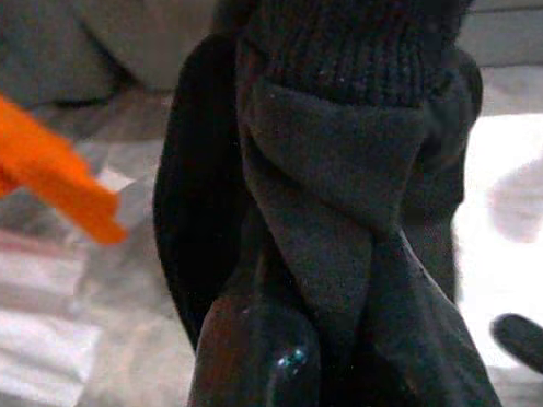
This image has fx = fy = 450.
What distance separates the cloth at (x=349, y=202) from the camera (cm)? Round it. About 6 centimeters
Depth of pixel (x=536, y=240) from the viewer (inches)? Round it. About 31 inches
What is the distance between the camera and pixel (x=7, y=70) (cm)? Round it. About 95 centimeters
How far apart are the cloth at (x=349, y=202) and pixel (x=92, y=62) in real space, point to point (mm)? About 1033 millimeters
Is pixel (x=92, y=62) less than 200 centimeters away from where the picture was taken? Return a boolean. True
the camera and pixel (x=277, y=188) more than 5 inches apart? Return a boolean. False
